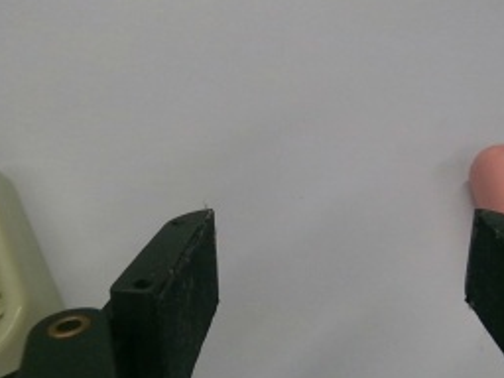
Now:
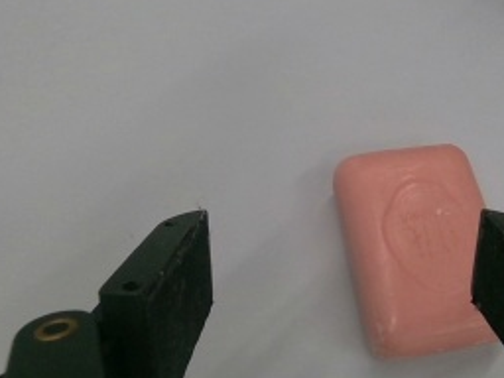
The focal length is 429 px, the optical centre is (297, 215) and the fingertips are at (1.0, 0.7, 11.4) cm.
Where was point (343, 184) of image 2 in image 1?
[487, 165]
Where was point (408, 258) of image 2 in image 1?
out of view
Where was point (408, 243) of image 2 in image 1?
out of view
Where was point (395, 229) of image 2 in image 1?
out of view
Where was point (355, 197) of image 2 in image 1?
[499, 176]
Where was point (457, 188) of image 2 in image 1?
out of view
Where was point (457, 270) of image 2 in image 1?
out of view
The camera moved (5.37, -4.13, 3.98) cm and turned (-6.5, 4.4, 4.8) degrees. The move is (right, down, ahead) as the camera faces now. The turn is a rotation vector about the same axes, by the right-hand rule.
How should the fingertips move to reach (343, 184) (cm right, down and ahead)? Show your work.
Same point in image 1: (487, 165)
Lens distortion: small
Without the rotation = (487, 165) rotated by (6.5, -4.4, -4.8) degrees = (446, 103)
Shift in x = 446 − 343 = 103 px
Pixels from centre = 446 − 297 = 149 px
Depth = (focal length × move right − pixels from centre × move ahead) ÷ shift = (429 × 5.37 − 149 × 3.98) ÷ 103 = (2303.73 − 593.02) ÷ 103 = 1710.71 ÷ 103 = 16.6 cm
Right of the camera = (x − centre x) × depth ÷ focal length = (343 − 297) × 16.6 ÷ 429 = 1.8 cm
Down from the camera = (y − centre y) × depth ÷ focal length = (184 − 215) × 16.6 ÷ 429 = -1.2 cm
From the fingertips = (right, down, depth) − fingertips = (1.8, -1.2, 16.6) − (1.0, 0.7, 11.4) = (0.8, -1.9, 5.2) cm
Between the fingers? no
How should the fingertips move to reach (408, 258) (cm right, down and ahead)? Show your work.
Same point in image 1: out of view, so can't triangulate
Depth by eye ≈ 14.9 cm
Right of the camera = (x − centre x) × depth ÷ focal length = (408 − 297) × 14.9 ÷ 429 = 3.9 cm
Down from the camera = (y − centre y) × depth ÷ focal length = (258 − 215) × 14.9 ÷ 429 = 1.5 cm
From the fingertips = (right, down, depth) − fingertips = (3.9, 1.5, 14.9) − (1.0, 0.7, 11.4) = (2.9, 0.8, 3.5) cm
Between the fingers? no
